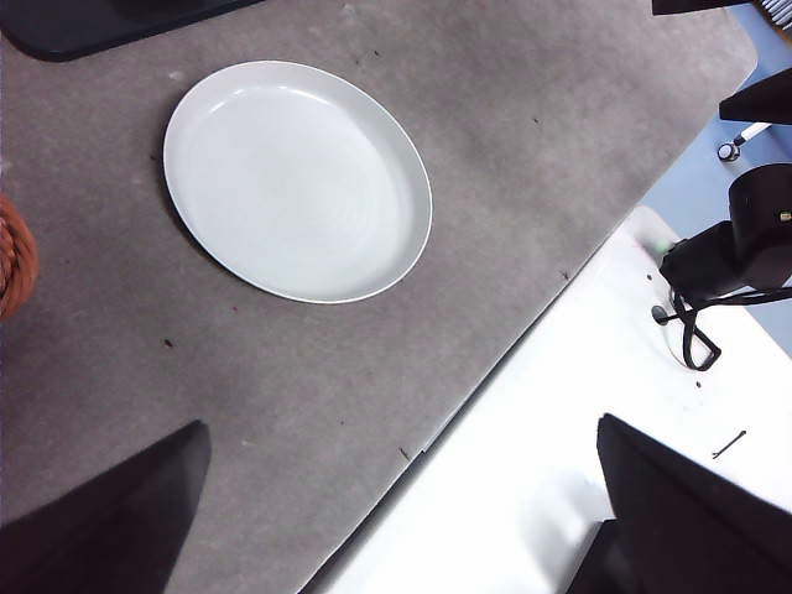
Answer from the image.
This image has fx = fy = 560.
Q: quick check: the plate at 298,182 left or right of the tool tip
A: left
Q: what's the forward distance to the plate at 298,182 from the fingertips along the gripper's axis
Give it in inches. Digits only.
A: 11.6
